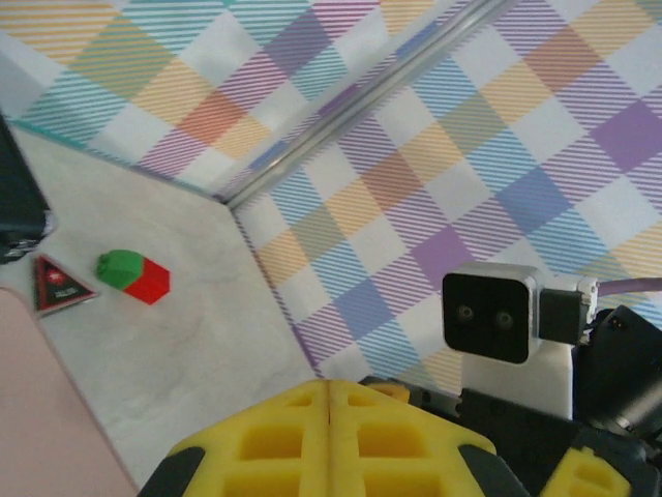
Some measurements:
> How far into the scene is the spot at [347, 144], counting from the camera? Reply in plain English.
Measured from the camera, the spot at [347, 144] is 80.5 centimetres away.
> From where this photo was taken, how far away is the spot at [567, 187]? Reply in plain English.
From the look of it, the spot at [567, 187] is 66.5 centimetres from the camera.
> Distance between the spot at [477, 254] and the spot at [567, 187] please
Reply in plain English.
Going straight from the spot at [477, 254] to the spot at [567, 187] covers 17.9 centimetres.
